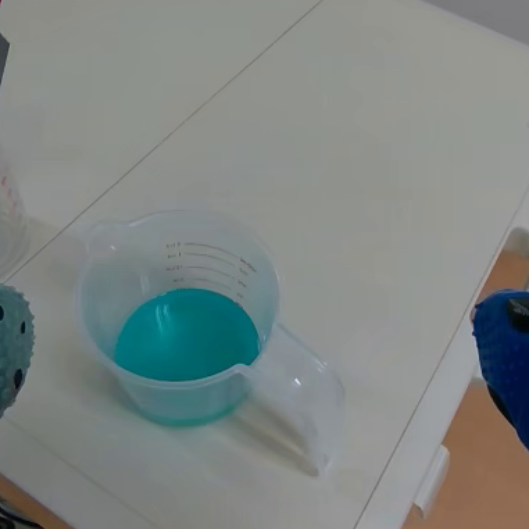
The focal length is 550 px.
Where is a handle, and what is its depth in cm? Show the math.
Pixel: (293, 410)
Endpoints: (268, 442), (325, 363)
Size in the image = sqrt((325 - 268)**2 + (442 - 363)**2) = 97 px
Physical size ~ 5.7 cm
Distance = focal length * physical size / size in the image = 550 * 5.7 / 97 = 32.3 cm
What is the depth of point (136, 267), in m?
0.286
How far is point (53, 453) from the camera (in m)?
0.296
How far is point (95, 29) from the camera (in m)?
0.474
